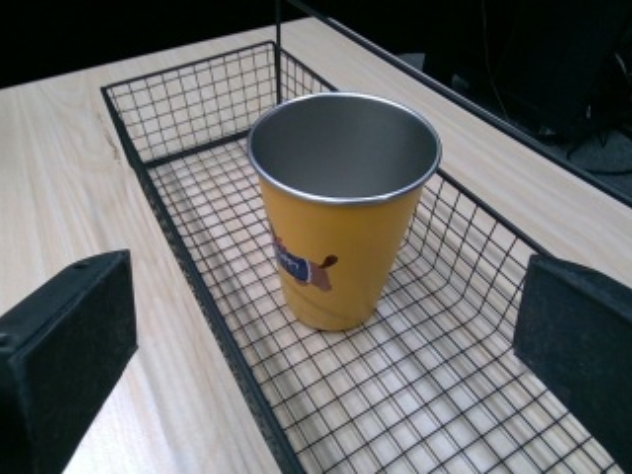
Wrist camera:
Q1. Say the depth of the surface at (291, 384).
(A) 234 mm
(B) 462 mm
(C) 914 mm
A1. A

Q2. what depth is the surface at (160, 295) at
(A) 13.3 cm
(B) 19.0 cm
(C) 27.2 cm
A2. C

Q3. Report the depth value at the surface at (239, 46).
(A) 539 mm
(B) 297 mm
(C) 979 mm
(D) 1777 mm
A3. A

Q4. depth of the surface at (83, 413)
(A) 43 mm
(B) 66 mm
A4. B

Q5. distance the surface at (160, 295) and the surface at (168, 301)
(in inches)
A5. 0.3 in

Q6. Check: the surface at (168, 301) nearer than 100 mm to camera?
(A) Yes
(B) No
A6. B

